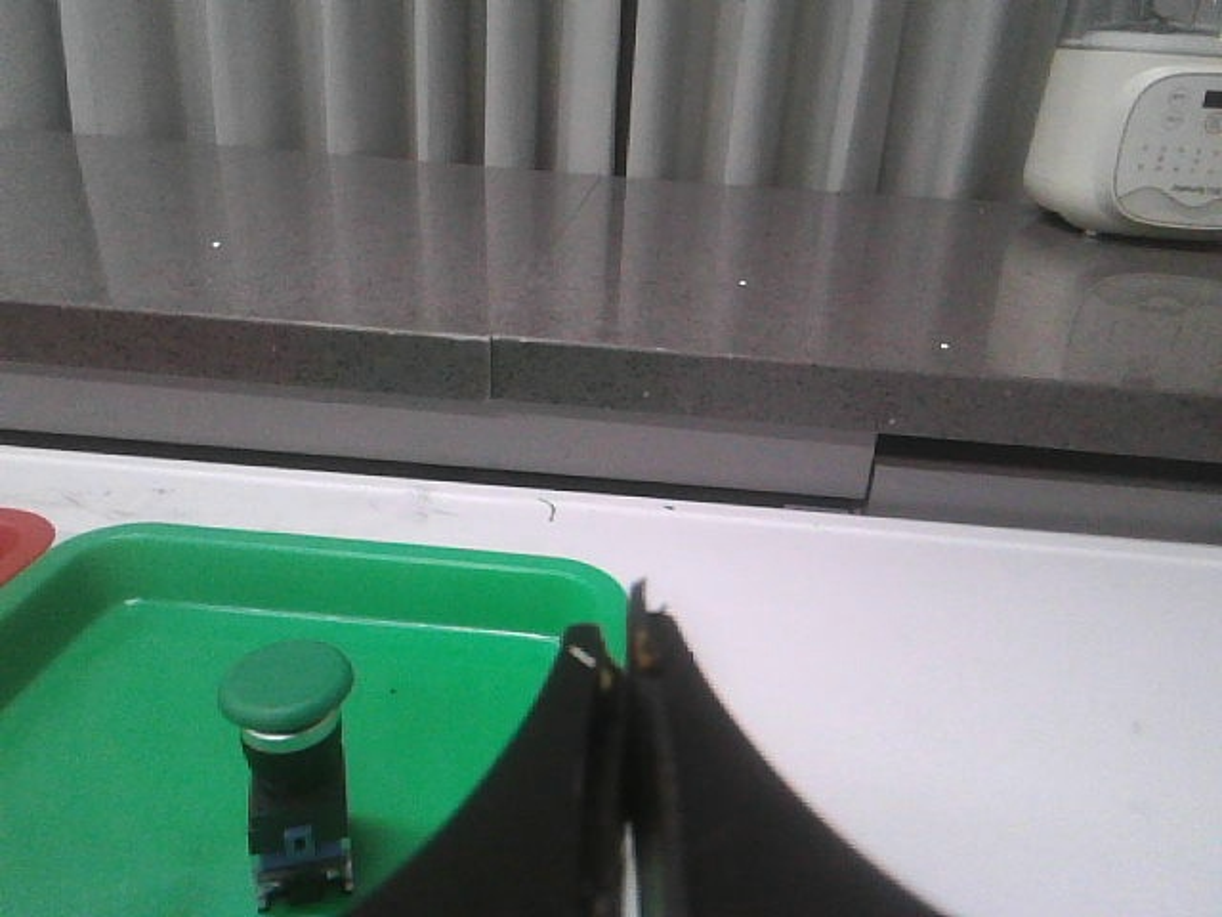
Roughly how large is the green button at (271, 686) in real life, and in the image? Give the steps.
Real size ~ 3.7 cm
Edges: (220, 686), (350, 686)
Apparent size = 350 - 220 = 130 px
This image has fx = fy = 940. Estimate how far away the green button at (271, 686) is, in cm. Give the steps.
Depth = focal length * real size / apparent size = 940 * 3.7 / 130 = 26.8 cm
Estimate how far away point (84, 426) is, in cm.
58.5
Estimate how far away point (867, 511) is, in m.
0.570
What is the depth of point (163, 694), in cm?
38.1
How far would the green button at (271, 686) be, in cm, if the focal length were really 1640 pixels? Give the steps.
Depth = focal length * real size / apparent size = 1640 * 3.7 / 130 = 46.7 cm
